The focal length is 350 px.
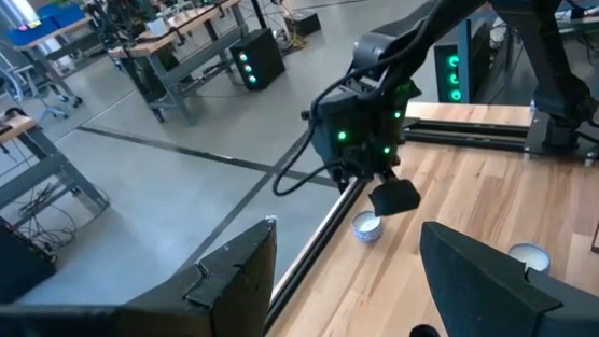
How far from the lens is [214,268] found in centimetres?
7.3

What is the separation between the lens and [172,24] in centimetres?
345.2

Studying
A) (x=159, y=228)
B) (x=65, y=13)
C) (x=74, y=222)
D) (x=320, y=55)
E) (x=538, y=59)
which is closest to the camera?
(x=538, y=59)

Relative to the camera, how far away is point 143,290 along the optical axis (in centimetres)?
208.5

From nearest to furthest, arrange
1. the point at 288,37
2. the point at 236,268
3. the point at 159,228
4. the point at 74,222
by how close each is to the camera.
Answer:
the point at 236,268 → the point at 159,228 → the point at 74,222 → the point at 288,37

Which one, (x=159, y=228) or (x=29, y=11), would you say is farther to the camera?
(x=29, y=11)

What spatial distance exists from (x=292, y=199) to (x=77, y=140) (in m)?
3.561

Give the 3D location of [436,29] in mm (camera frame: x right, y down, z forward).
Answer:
(168, -170, 422)

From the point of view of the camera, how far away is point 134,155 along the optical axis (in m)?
3.652

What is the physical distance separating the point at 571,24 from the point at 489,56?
643 mm

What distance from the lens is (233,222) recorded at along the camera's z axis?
2.313 metres

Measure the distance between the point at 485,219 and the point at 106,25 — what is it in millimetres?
3981

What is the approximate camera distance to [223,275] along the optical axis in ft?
0.231

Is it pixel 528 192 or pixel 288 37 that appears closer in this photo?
pixel 528 192

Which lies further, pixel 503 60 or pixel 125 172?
pixel 125 172

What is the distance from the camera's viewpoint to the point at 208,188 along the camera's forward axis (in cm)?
273.7

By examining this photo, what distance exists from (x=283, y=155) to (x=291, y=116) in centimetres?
60.8

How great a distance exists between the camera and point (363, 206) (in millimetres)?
782

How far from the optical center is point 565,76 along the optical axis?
589 millimetres

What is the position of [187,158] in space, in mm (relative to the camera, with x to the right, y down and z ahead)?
(-1013, -86, 3239)

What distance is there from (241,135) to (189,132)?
73.0 centimetres

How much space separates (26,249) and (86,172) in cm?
143.7

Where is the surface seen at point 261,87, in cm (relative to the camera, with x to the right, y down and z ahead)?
(-42.3, -90.4, 397.6)
